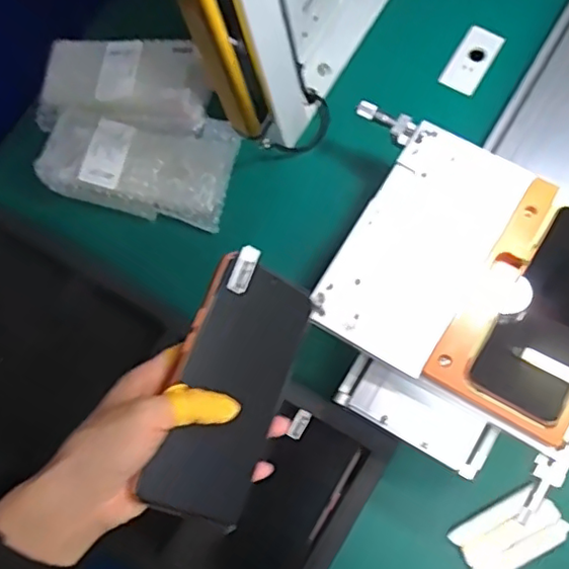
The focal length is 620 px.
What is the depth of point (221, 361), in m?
0.392
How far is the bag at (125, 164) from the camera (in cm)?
64.9
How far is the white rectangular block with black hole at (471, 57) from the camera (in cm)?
68.2
